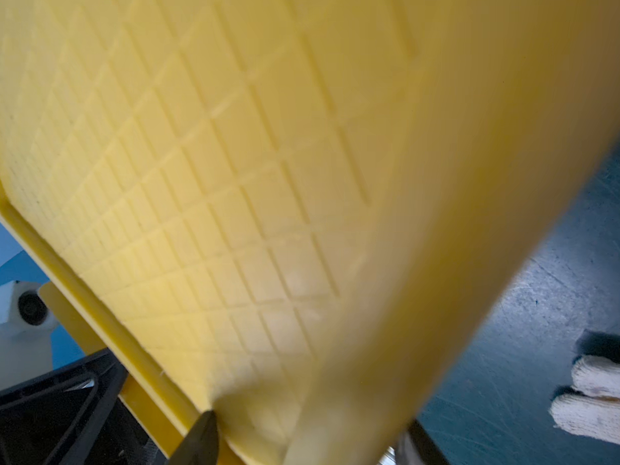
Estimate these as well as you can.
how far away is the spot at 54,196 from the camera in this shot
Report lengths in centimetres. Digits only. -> 9.7
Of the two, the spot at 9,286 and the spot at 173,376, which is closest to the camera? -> spot at 173,376
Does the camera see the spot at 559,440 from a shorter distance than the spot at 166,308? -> Nope
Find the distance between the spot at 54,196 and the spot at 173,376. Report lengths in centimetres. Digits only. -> 6.1
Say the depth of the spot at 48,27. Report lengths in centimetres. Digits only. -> 6.3
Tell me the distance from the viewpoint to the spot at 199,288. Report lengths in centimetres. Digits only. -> 7.2
